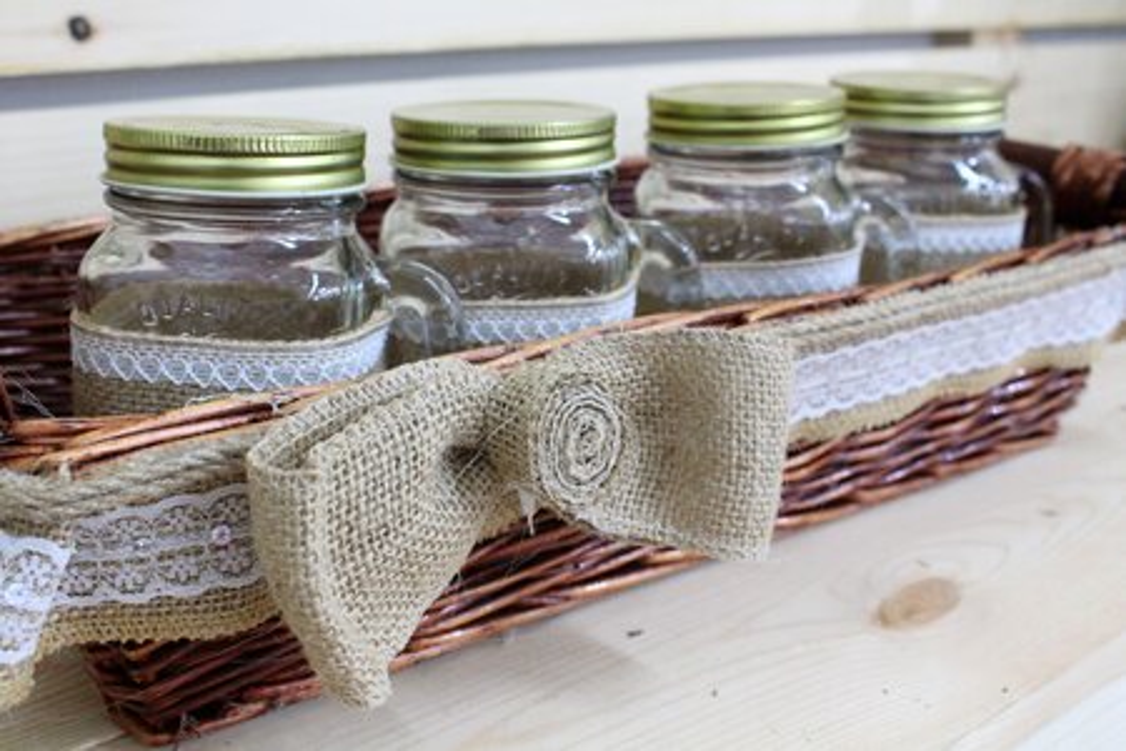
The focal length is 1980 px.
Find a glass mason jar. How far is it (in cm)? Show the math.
Pixel: (233, 264)
Edge pixels: (78, 294), (434, 274)
Apparent size = sqrt((434 - 78)**2 + (294 - 274)**2) = 357 px
Actual size ~ 9.9 cm
Distance = focal length * actual size / apparent size = 1980 * 9.9 / 357 = 54.9 cm
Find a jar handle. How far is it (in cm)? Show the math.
Pixel: (421, 311)
Edge pixels: (404, 261), (439, 354)
Apparent size = sqrt((439 - 404)**2 + (354 - 261)**2) = 99 px
Actual size ~ 3.0 cm
Distance = focal length * actual size / apparent size = 1980 * 3.0 / 99 = 60.0 cm
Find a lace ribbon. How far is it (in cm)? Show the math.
Pixel: (226, 356)
Edge pixels: (73, 356), (384, 359)
Apparent size = sqrt((384 - 73)**2 + (359 - 356)**2) = 311 px
Actual size ~ 8.4 cm
Distance = focal length * actual size / apparent size = 1980 * 8.4 / 311 = 53.5 cm
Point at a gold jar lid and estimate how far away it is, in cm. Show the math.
Pixel: (233, 156)
Edge pixels: (106, 151), (361, 158)
Apparent size = sqrt((361 - 106)**2 + (158 - 151)**2) = 255 px
Actual size ~ 6.8 cm
Distance = focal length * actual size / apparent size = 1980 * 6.8 / 255 = 52.8 cm
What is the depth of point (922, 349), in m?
0.644
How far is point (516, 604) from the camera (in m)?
0.592
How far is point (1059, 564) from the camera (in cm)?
65.6
